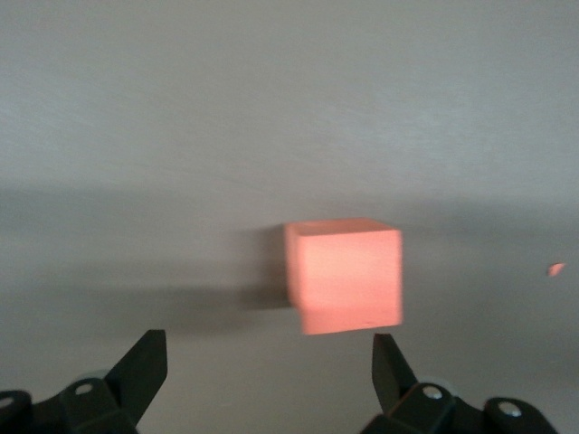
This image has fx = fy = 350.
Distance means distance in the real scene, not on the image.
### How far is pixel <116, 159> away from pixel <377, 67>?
About 7.4 inches, straight-line.

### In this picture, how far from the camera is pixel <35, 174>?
Somewhere near 8.7 inches.

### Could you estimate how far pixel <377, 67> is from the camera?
Estimated at 9.6 inches.

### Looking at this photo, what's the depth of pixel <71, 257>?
Somewhere near 9.1 inches.

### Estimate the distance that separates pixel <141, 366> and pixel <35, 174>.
Just about 6.6 inches.

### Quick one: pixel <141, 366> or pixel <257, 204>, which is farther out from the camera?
Pixel <257, 204> lies farther out.

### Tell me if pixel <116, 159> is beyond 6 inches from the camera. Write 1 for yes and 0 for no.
1

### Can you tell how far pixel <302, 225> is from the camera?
9.5 inches.

